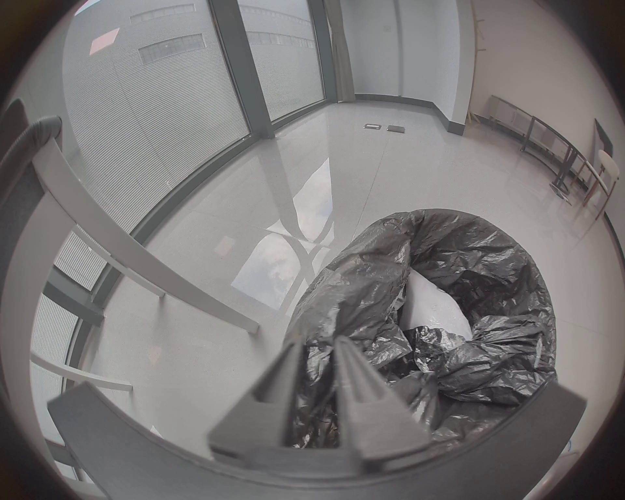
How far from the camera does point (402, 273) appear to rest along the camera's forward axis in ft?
0.371

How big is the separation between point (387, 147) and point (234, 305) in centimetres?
97.8

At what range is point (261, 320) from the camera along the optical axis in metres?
0.355

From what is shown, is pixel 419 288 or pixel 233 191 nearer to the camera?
pixel 419 288

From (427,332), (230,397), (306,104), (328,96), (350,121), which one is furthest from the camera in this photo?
(328,96)

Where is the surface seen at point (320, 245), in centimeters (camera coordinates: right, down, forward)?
(2.4, -1.3, 45.0)

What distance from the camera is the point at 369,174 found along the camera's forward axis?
617 millimetres

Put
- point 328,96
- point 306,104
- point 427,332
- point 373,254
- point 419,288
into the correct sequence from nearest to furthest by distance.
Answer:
point 373,254, point 427,332, point 419,288, point 306,104, point 328,96

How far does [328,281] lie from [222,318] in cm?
23.3

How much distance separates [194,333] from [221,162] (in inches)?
37.63

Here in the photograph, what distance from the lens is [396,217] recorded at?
0.139m

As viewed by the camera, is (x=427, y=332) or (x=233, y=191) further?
(x=233, y=191)

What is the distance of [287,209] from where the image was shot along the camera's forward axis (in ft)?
1.846

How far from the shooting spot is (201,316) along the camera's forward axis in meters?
0.375

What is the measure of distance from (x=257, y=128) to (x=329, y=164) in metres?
0.744

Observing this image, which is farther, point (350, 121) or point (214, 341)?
point (350, 121)

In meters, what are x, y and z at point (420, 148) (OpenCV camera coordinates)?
(0.593, -0.555, 0.728)

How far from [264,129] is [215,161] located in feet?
1.453

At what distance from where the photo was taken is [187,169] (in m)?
0.768

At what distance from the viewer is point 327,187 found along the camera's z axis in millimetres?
600

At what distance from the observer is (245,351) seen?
317 mm

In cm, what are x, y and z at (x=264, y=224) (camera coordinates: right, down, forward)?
(-15.2, -8.7, 53.7)

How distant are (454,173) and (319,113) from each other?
1.446 meters
